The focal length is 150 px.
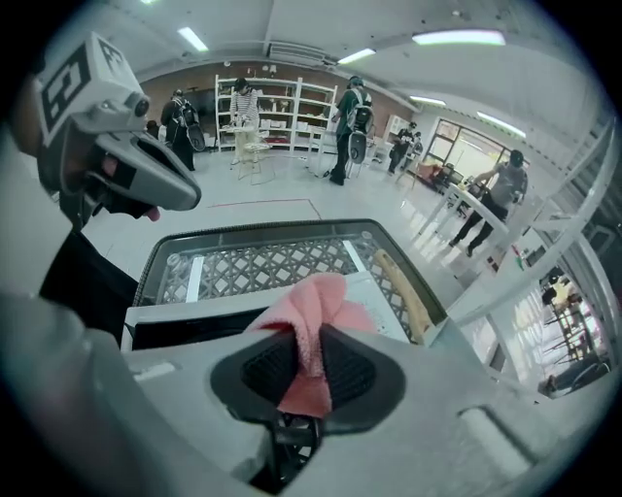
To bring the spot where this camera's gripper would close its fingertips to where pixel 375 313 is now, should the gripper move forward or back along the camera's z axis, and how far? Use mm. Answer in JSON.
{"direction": "forward", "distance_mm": 48}

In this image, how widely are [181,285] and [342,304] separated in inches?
11.60

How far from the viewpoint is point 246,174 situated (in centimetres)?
213.3

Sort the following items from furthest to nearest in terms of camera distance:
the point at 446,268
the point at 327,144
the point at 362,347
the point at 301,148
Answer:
1. the point at 301,148
2. the point at 327,144
3. the point at 446,268
4. the point at 362,347

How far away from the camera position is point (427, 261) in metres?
1.37

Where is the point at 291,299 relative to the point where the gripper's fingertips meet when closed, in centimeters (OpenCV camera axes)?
(-1.1, -1.3, 0.7)

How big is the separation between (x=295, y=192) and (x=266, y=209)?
552 millimetres

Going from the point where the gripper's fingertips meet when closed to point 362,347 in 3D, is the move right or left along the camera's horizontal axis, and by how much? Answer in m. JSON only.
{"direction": "right", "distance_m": 0.033}

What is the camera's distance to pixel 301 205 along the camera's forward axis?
1694 millimetres

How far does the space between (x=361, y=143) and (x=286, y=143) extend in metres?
2.52

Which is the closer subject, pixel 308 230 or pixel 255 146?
pixel 308 230

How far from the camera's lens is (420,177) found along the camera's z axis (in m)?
3.79

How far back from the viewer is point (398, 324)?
0.15 meters

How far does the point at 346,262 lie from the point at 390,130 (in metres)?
5.67

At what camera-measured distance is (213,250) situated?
288 millimetres

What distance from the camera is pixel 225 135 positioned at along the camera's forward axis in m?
2.83

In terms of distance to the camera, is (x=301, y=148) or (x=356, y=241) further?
(x=301, y=148)

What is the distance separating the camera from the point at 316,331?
9.9 cm

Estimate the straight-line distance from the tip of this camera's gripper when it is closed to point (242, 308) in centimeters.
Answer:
7.4

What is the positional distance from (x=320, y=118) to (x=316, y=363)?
4.66 meters

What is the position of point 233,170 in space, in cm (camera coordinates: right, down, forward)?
(-138.8, -140.2, 220.7)

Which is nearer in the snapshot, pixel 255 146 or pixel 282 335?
pixel 282 335

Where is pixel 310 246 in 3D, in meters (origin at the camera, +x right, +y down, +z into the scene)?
(-0.006, -0.009, 0.347)

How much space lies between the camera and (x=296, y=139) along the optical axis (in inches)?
136.11

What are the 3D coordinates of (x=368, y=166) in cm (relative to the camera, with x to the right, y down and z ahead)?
(154.8, -231.8, 359.6)

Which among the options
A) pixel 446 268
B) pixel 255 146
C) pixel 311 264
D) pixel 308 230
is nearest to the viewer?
pixel 311 264

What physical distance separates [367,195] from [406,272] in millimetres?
2199
